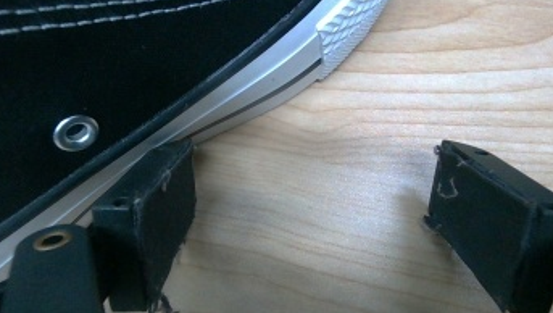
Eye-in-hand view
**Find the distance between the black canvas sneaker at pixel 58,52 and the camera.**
6.3 centimeters.

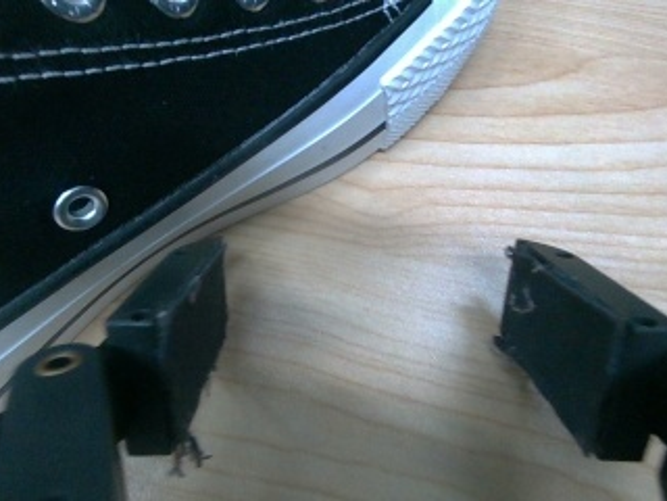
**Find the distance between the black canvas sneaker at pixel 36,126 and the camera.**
6.4 centimeters.

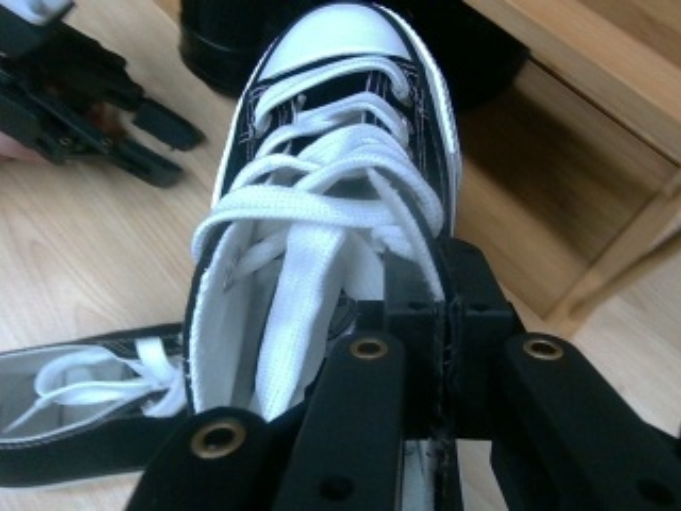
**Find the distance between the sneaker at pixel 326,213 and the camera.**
10.7 centimeters.

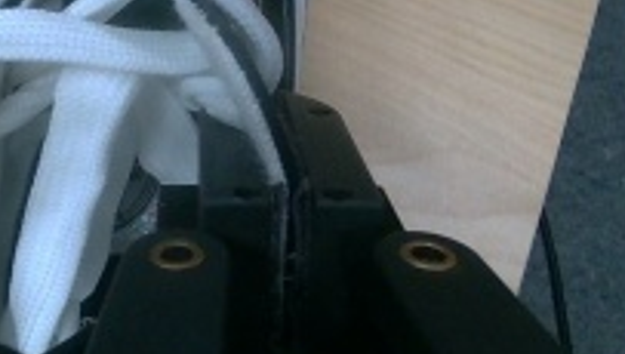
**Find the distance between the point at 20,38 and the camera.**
9.4 centimeters.

